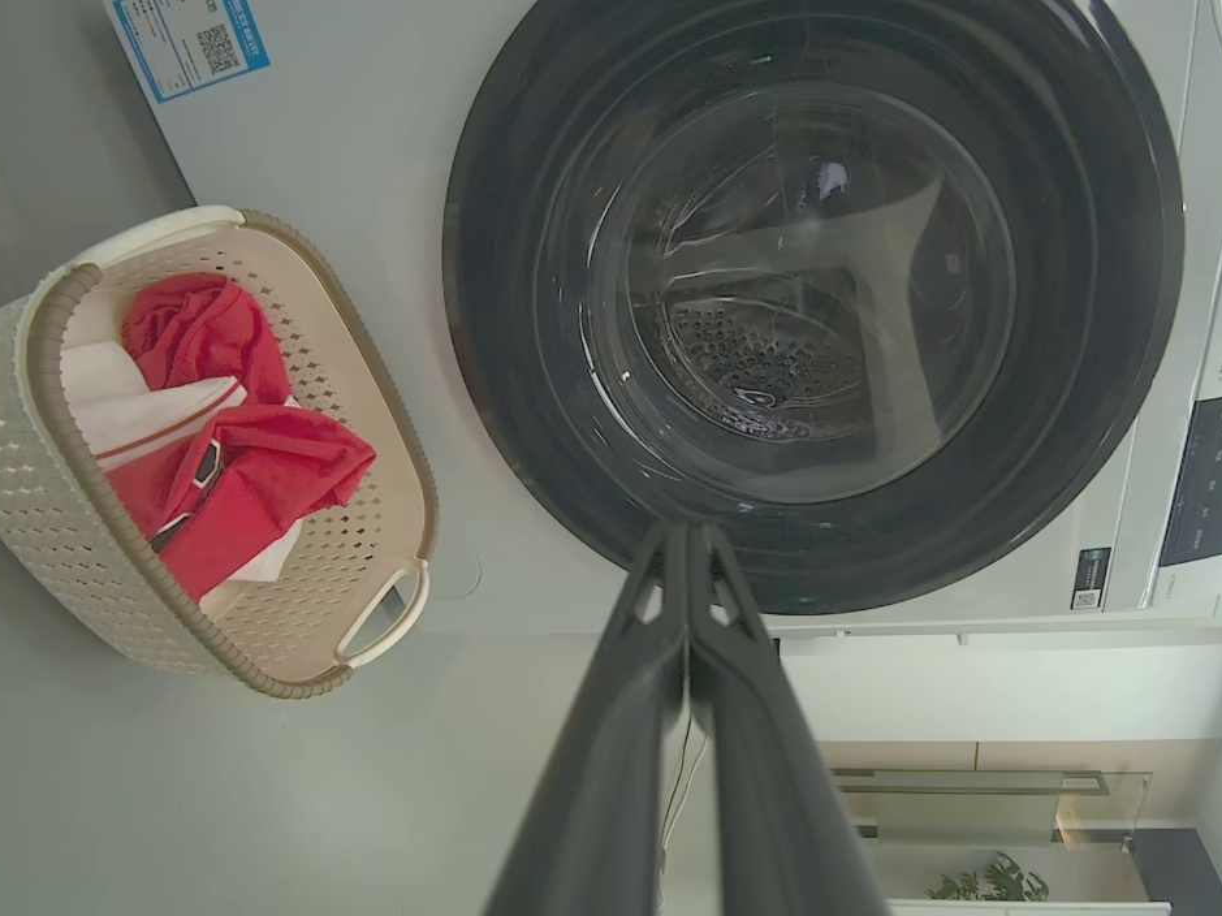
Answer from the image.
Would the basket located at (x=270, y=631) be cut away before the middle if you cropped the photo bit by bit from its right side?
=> No.
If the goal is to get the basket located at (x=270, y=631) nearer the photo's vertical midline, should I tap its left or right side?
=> Left.
